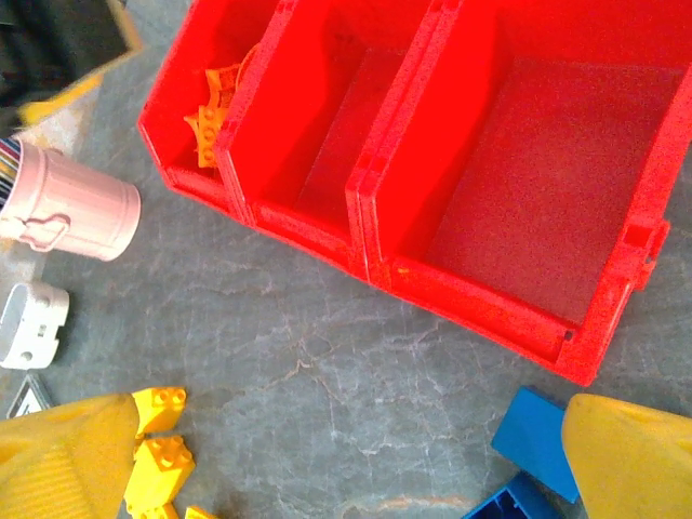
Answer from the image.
To place the yellow brick seen at (159, 404) at the blue lego seen at (527, 438), the robot would have to move it horizontally to the right in the image.
the yellow brick seen at (159, 404) is the destination; in depth from the camera, the blue lego seen at (527, 438) goes farther
